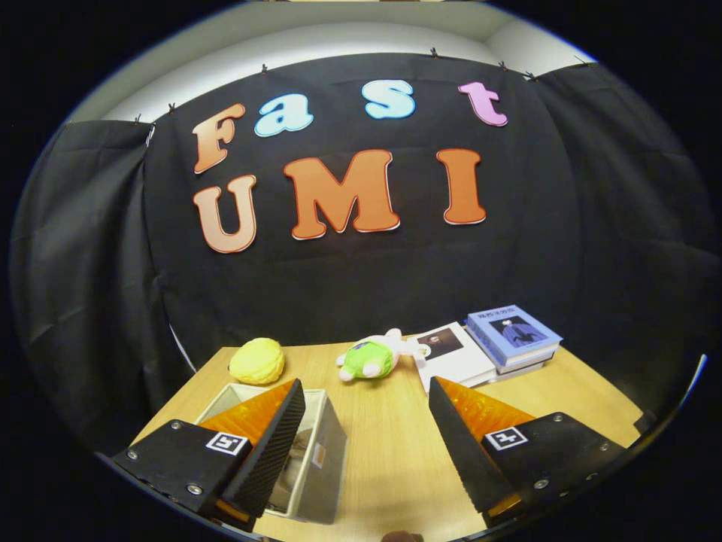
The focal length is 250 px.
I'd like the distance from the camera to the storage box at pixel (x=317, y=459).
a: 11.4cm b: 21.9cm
b
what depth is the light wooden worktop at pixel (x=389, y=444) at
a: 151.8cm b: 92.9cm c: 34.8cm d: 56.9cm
c
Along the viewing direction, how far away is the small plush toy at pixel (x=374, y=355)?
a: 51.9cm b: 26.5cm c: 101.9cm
a
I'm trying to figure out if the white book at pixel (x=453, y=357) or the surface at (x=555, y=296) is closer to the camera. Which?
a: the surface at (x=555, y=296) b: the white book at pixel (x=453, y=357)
b
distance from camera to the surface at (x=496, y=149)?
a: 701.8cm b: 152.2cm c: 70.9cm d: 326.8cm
c
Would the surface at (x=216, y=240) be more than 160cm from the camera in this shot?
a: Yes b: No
b
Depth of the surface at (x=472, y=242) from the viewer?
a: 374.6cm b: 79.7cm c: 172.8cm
b
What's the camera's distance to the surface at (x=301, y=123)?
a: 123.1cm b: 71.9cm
b
